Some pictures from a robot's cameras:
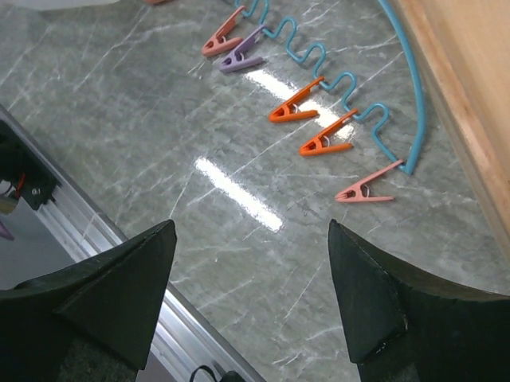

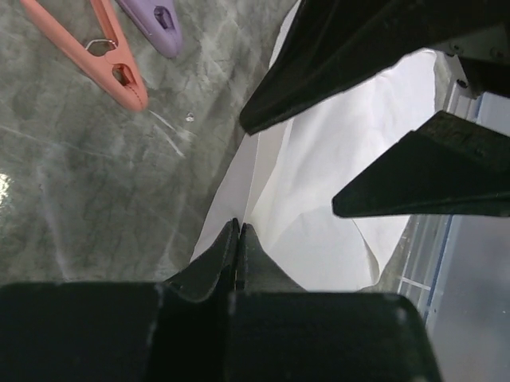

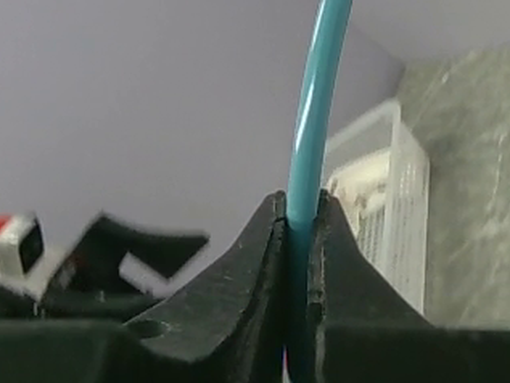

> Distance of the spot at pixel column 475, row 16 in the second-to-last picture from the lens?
About 7.0 centimeters.
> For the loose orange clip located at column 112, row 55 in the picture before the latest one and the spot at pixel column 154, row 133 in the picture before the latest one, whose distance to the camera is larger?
The spot at pixel column 154, row 133 in the picture before the latest one.
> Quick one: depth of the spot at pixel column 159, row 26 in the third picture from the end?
About 45.4 centimeters.
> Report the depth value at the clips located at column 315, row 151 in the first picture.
About 35.1 centimeters.
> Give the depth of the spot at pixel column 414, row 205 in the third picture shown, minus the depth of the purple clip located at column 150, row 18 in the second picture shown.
70.0 centimeters.
